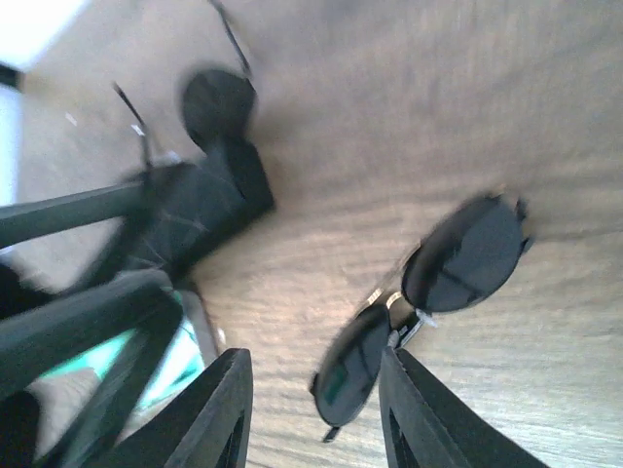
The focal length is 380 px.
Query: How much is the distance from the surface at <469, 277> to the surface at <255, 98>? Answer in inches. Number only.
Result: 7.7
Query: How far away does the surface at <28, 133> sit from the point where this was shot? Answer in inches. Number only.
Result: 23.9
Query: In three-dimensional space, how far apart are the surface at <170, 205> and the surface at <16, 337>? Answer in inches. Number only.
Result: 8.0
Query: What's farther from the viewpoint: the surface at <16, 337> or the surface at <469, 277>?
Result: surface at <469, 277>
